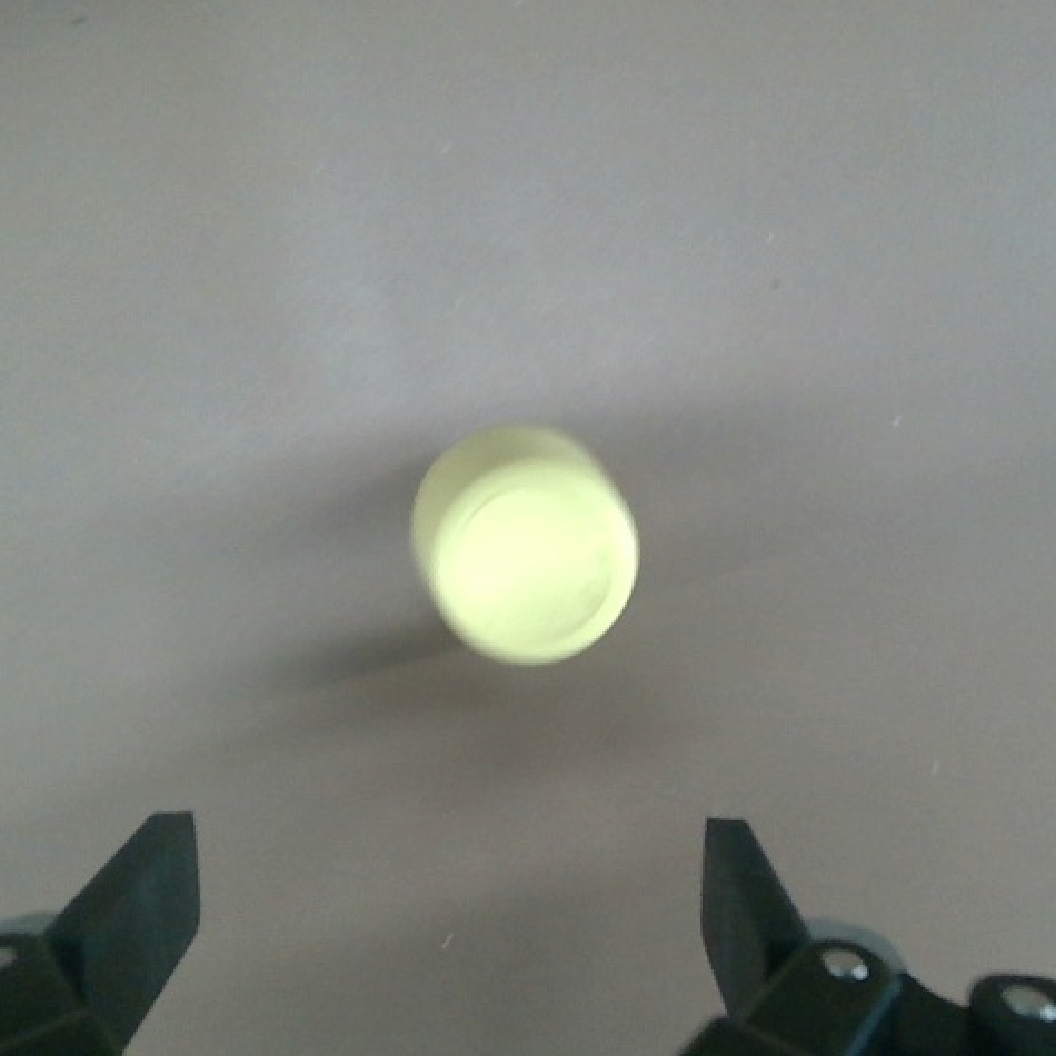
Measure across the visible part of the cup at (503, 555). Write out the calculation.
Real span ≈ 6.0 cm
Opposite edges: (430, 592), (621, 496)
Apparent span = sqrt((621 - 430)^2 + (592 - 496)^2) = 214 px
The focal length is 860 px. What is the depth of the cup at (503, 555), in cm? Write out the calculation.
Distance = focal length * real span / apparent span = 860 * 6.0 / 214 = 24.1 cm
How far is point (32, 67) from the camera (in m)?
0.29
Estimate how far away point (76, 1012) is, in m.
0.09
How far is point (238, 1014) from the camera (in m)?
0.34
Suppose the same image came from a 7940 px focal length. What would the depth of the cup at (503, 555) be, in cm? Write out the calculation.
Distance = focal length * real span / apparent span = 7940 * 6.0 / 214 = 222.6 cm
